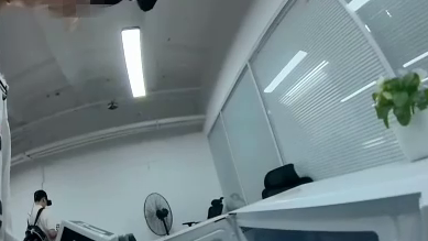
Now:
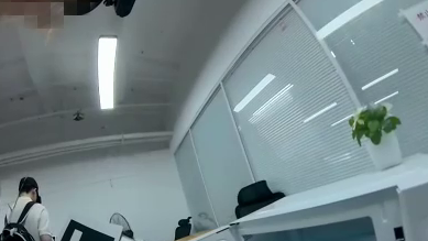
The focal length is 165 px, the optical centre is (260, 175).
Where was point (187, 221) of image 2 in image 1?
[219, 201]
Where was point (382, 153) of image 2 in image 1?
[413, 138]
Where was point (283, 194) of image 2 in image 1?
[310, 179]
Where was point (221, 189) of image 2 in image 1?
[250, 172]
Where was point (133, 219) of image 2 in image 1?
[171, 198]
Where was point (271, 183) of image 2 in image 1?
[299, 166]
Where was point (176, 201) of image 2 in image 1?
[210, 182]
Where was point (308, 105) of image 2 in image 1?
[339, 81]
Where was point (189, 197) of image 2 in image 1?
[222, 178]
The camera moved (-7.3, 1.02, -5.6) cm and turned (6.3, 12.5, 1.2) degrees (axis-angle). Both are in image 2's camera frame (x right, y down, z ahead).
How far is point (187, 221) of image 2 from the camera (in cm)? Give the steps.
Match in image 1: (219, 201)
Lens distortion: too large to triangulate
Depth ≈ 291.0 cm
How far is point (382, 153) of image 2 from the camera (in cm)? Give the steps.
Match in image 1: (413, 138)
Lens distortion: too large to triangulate
Depth ≈ 29.1 cm
